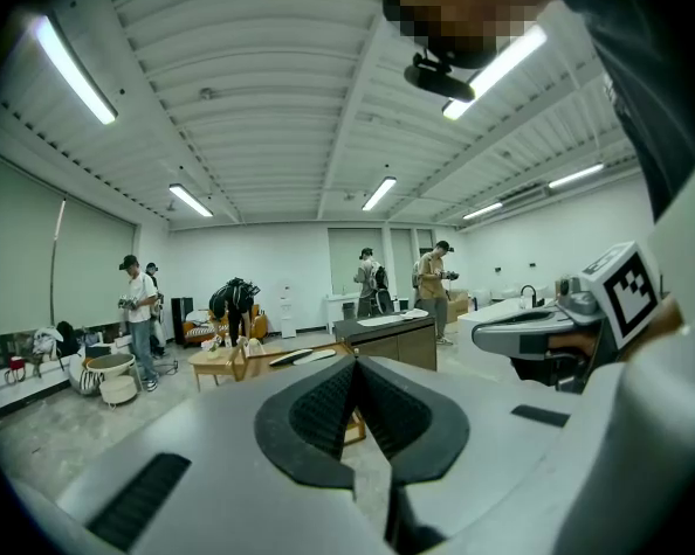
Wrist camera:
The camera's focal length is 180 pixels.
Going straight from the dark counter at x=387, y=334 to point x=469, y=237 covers 5.667m.
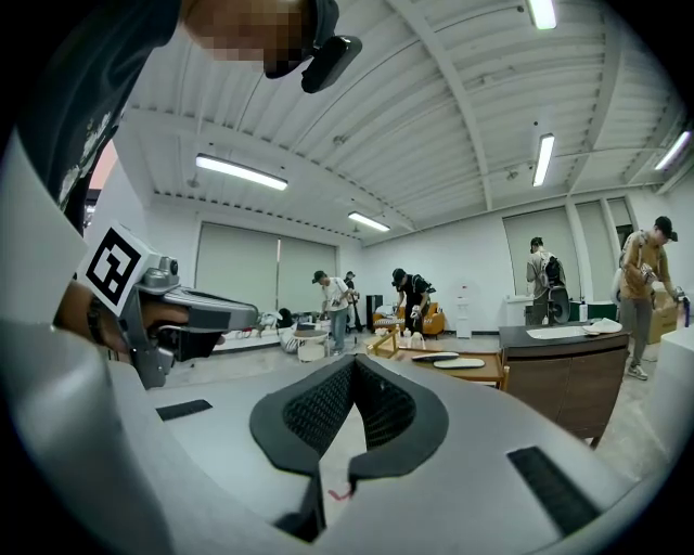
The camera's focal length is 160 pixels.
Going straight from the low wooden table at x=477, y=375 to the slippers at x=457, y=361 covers 0.154m.
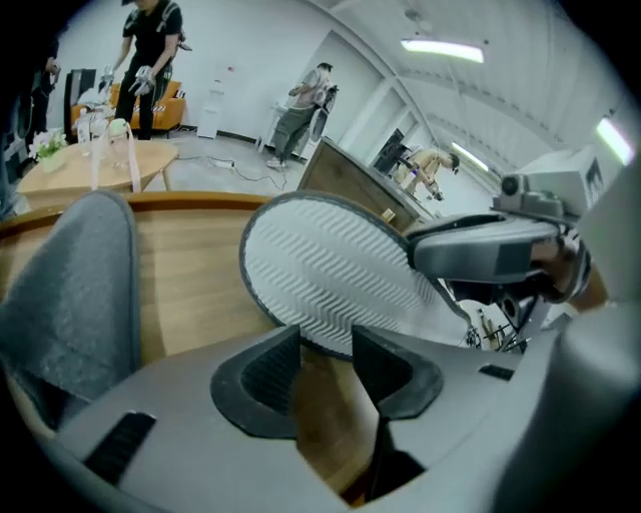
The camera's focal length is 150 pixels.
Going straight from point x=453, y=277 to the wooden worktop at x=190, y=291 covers 0.181m.
